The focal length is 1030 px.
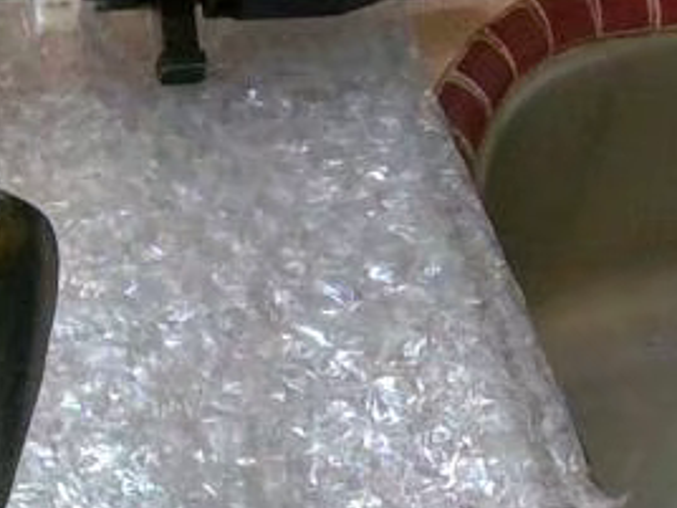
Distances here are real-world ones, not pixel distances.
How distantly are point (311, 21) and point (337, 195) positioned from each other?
0.064 metres

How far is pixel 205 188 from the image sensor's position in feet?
0.765

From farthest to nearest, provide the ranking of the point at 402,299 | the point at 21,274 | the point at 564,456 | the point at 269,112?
1. the point at 269,112
2. the point at 402,299
3. the point at 564,456
4. the point at 21,274

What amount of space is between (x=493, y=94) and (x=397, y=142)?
0.193ft

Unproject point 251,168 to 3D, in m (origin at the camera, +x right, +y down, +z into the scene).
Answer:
(-0.021, -0.020, 0.237)

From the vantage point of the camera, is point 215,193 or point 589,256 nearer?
point 215,193

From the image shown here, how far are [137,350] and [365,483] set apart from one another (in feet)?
0.176

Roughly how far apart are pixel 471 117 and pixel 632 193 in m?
0.109

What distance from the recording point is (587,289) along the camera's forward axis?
394 millimetres

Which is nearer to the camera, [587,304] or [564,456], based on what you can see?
[564,456]

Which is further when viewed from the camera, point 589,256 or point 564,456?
point 589,256

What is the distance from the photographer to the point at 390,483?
0.186 metres

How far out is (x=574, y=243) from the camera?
0.370 meters

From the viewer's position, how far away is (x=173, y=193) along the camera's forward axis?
0.233m

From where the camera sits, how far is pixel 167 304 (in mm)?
213

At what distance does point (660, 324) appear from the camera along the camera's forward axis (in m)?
0.409

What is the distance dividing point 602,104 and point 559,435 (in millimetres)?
159

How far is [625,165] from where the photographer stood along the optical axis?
1.146 feet

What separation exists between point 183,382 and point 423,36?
0.138 m

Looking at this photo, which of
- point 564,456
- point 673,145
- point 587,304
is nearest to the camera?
point 564,456

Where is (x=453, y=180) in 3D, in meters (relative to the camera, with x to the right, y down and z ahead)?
(0.026, -0.017, 0.235)

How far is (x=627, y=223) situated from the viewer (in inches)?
14.70

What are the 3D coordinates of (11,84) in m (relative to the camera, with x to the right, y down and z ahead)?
(-0.084, -0.044, 0.256)
